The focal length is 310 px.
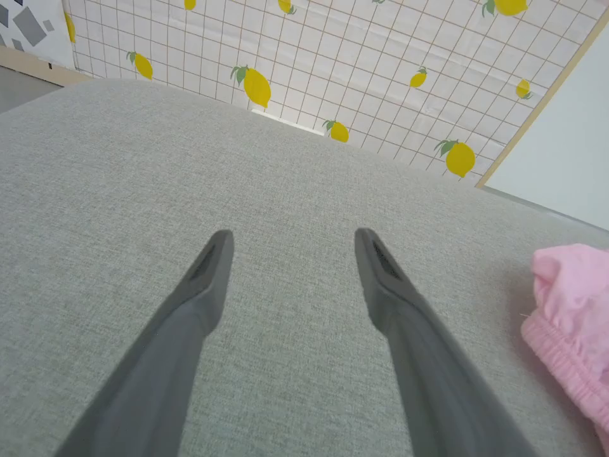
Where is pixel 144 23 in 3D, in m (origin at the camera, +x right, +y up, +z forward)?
(-0.422, 0.543, 0.764)

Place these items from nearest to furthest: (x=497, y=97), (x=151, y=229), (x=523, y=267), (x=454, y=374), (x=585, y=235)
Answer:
(x=454, y=374)
(x=151, y=229)
(x=523, y=267)
(x=585, y=235)
(x=497, y=97)

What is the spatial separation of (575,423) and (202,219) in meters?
0.26

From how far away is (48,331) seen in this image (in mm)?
139

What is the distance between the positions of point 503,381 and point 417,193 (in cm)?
18.7

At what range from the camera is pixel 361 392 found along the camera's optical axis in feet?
0.53

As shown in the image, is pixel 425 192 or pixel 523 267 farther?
pixel 425 192

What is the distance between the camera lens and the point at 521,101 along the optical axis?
0.75 metres

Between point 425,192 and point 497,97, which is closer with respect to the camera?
point 425,192

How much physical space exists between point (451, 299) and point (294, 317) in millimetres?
117

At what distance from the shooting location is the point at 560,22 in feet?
2.12

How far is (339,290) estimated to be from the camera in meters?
0.20

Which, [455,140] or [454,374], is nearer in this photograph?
[454,374]

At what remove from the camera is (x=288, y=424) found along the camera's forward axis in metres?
0.14

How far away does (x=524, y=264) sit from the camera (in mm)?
285

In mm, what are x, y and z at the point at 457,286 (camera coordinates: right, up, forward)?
(112, -42, 237)

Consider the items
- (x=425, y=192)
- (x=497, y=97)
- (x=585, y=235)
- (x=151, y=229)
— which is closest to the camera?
(x=151, y=229)

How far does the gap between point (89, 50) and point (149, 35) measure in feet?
0.70

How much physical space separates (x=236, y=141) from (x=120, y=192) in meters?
0.13

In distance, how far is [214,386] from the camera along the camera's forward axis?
14.4 cm

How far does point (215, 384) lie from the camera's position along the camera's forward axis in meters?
0.14

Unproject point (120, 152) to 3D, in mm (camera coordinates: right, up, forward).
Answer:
(-155, 64, 248)

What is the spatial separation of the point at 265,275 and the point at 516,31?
0.81 meters
